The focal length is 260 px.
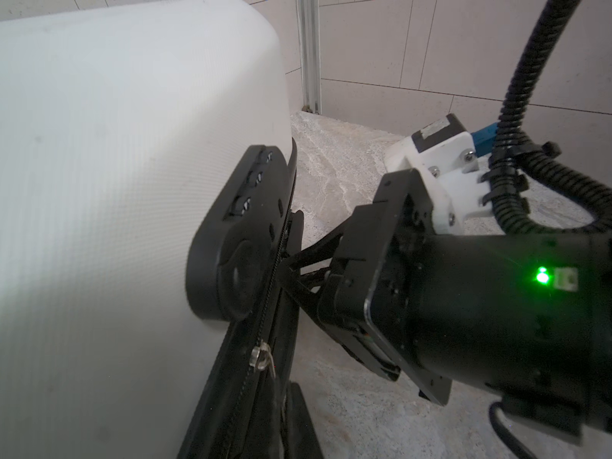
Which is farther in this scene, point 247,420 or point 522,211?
point 522,211

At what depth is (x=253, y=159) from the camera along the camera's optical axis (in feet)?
0.348

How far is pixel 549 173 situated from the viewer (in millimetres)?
119

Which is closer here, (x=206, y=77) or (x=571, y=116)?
(x=206, y=77)

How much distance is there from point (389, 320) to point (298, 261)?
88 millimetres

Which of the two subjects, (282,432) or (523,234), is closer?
(282,432)

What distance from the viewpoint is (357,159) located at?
17.23 inches

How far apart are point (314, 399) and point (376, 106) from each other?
1.903ft

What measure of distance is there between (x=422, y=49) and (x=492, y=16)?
101mm

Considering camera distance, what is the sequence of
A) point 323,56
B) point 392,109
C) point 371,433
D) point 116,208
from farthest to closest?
point 323,56
point 392,109
point 371,433
point 116,208

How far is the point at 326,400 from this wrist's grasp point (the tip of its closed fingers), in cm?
11.6

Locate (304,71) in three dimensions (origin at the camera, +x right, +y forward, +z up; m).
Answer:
(-0.010, 0.645, 0.355)

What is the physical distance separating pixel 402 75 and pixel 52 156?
0.604 metres

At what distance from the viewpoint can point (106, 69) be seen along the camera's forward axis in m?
0.068

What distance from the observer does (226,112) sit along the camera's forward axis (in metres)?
0.098

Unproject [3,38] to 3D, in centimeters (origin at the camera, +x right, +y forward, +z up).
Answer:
(-7.7, 5.9, 4.6)

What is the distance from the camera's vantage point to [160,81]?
0.252ft

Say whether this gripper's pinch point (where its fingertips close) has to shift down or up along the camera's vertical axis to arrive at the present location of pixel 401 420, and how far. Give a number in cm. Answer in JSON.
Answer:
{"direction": "down", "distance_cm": 6.5}

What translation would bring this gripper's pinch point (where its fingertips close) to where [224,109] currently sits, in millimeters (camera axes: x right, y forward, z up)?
(-20, 7, 98)

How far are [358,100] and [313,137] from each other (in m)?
0.191

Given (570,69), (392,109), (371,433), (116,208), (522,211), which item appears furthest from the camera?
(392,109)

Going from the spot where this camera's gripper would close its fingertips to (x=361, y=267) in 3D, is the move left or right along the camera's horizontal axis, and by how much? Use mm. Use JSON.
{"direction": "right", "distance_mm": 32}

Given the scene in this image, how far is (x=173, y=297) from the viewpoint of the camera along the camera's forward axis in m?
0.072

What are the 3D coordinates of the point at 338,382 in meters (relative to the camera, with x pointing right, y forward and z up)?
(0.023, 0.195, -0.109)

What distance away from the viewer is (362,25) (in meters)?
0.546

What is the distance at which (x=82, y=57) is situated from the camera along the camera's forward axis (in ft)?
0.217

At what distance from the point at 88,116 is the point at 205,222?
38 mm
